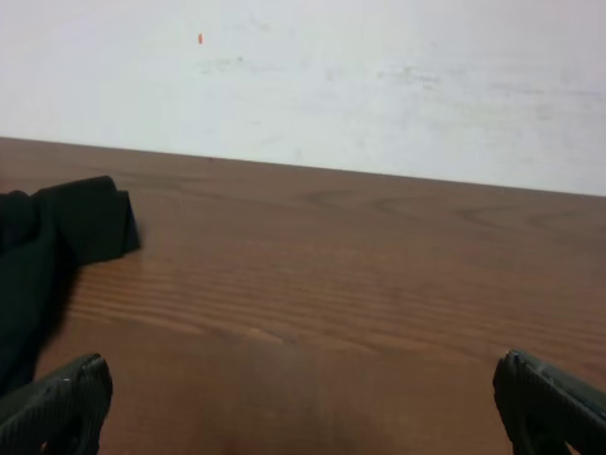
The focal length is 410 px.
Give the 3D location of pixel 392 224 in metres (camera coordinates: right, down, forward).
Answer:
(0.107, -0.004, 0.493)

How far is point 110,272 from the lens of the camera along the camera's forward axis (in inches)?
14.95

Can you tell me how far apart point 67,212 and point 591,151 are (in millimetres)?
659

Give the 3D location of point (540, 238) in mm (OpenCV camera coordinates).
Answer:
(286, 13, 488)

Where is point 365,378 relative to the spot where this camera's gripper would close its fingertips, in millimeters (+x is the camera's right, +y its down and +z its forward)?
(46, 76, 203)

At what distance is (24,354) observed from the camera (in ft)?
0.90

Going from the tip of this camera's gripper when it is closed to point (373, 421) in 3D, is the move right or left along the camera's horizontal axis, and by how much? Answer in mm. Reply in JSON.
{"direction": "right", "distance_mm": 47}

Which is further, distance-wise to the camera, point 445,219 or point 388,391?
point 445,219

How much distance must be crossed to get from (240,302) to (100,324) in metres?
0.11

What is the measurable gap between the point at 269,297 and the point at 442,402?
162 mm

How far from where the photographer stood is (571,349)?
33.7cm

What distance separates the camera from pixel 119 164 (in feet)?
1.91

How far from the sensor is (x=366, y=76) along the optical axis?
0.55m

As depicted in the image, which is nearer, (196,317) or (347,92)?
(196,317)

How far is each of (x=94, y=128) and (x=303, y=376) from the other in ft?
1.73

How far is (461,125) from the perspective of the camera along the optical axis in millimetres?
574

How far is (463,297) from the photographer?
38.5 cm

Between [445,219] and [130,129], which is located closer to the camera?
[445,219]

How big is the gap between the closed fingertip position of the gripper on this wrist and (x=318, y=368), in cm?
22.0

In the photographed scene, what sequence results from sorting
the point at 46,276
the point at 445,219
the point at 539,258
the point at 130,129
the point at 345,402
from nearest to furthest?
1. the point at 345,402
2. the point at 46,276
3. the point at 539,258
4. the point at 445,219
5. the point at 130,129

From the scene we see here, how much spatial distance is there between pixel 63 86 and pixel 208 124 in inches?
8.59

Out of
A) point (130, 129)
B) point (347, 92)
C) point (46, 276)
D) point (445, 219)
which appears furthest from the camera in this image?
point (130, 129)

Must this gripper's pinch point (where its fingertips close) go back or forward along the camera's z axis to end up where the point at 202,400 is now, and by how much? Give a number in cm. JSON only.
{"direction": "forward", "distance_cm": 17.8}

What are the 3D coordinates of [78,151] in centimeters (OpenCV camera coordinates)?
(-33.5, -11.4, 61.2)

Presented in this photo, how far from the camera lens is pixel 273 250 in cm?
42.9

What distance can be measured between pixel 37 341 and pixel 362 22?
489mm

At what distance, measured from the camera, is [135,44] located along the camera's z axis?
55.9 cm
